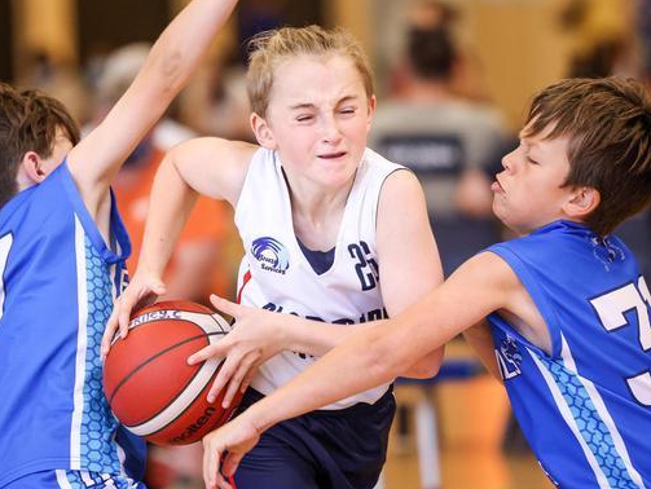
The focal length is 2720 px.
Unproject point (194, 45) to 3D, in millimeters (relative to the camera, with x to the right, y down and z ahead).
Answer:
(-280, -426, 5830)

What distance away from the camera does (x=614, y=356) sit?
17.3 feet

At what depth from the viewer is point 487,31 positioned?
3361 centimetres

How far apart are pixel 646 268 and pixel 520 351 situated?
6773mm

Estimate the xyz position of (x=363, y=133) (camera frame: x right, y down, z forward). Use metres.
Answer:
(0.08, -0.23, 5.70)

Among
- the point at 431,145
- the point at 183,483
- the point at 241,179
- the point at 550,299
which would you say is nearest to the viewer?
the point at 550,299

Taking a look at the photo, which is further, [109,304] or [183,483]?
[183,483]

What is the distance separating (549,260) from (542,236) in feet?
0.42

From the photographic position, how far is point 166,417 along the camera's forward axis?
5.60m

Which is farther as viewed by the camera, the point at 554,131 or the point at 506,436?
the point at 506,436

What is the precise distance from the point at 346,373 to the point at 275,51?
92 cm

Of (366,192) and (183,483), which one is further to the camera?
(183,483)

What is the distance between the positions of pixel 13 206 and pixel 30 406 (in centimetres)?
52

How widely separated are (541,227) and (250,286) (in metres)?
0.74

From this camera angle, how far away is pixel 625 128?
214 inches

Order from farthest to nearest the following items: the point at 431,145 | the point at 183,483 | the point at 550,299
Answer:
1. the point at 431,145
2. the point at 183,483
3. the point at 550,299

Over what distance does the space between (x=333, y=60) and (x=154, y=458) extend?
5.53m

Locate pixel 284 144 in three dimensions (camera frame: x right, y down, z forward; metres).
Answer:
(-0.09, -0.21, 5.78)

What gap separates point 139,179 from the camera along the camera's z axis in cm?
1044

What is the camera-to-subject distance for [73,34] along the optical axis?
107 feet

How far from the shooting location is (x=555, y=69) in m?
33.3

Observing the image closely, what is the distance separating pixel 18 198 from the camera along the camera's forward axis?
596cm

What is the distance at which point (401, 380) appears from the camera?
1159 centimetres
